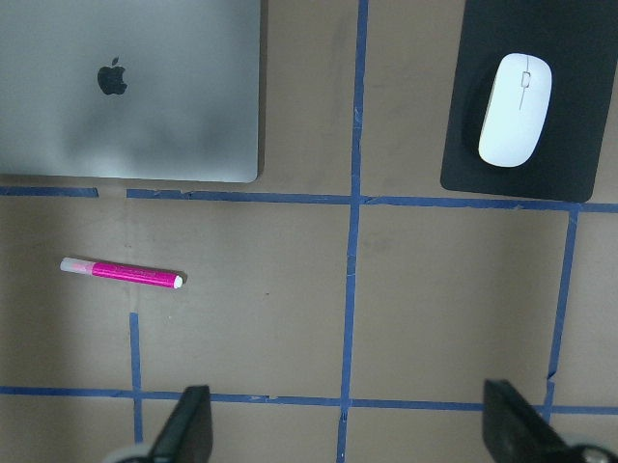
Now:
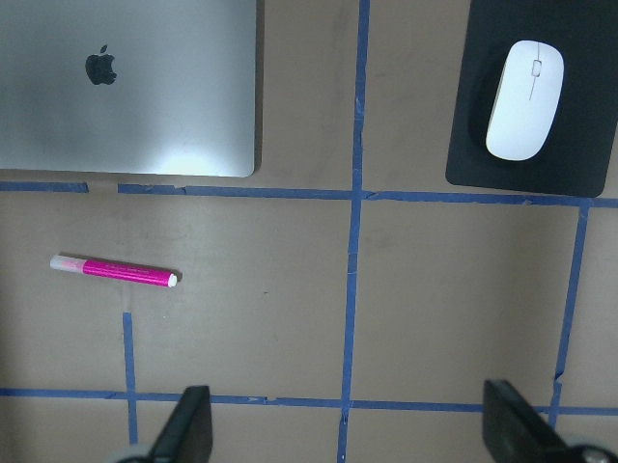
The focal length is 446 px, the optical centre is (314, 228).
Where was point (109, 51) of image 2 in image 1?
[120, 63]
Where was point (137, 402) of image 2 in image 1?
[143, 401]
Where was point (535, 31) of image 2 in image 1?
[524, 44]
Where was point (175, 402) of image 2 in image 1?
[176, 402]
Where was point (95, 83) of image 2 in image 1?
[106, 93]
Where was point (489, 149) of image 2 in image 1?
[481, 157]
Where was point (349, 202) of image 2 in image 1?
[348, 206]
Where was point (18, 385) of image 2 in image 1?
[28, 384]
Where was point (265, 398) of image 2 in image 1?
[266, 397]
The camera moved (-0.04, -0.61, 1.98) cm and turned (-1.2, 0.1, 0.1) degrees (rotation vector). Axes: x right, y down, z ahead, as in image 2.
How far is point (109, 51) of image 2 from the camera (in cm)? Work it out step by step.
Same point in image 1: (120, 63)
Lens distortion: small
Without the rotation = (120, 63) rotated by (1.2, -0.1, -0.1) degrees = (117, 53)
Shift in x = 117 - 109 = 8 px, too small to triangulate
Depth ≈ 43.5 cm
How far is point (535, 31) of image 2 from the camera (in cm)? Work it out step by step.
Same point in image 1: (524, 44)
Lens distortion: small
Without the rotation = (524, 44) rotated by (1.2, -0.1, -0.1) degrees = (525, 33)
Shift in x = 525 - 535 = -10 px
Pixels from centre = 525 - 314 = 211 px
Depth = (focal length · move right - pixels from centre · move ahead) / shift = (446 · (-0.04) - 211 · 1.98) / (-10) = (-17.84 - 417.78) / (-10) = -435.62 / (-10) = 43.6 cm
